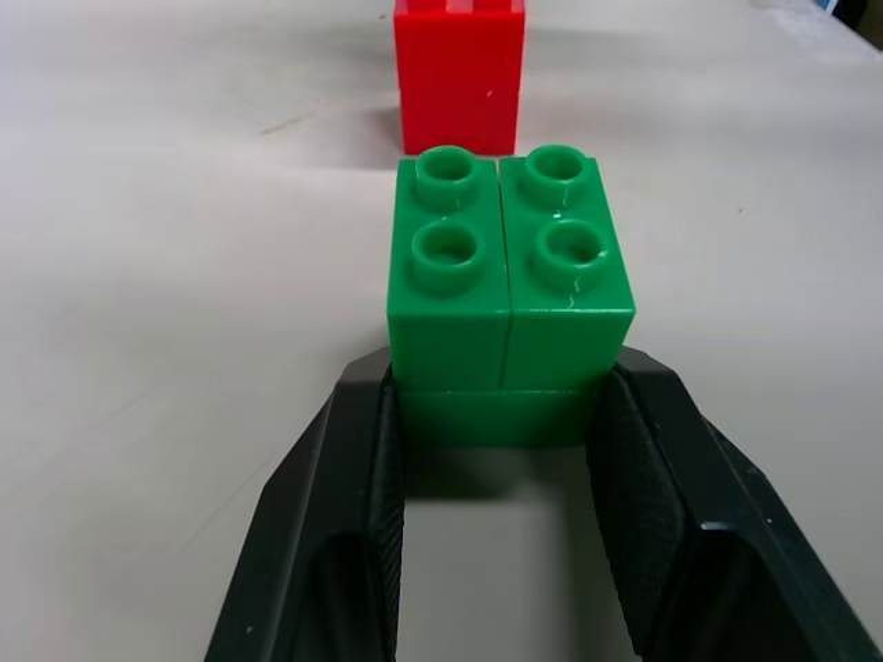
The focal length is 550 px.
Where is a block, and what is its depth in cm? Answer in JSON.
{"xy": [569, 282], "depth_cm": 7.3}
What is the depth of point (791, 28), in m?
0.200
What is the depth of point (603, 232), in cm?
7.7
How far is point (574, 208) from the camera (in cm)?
8.6
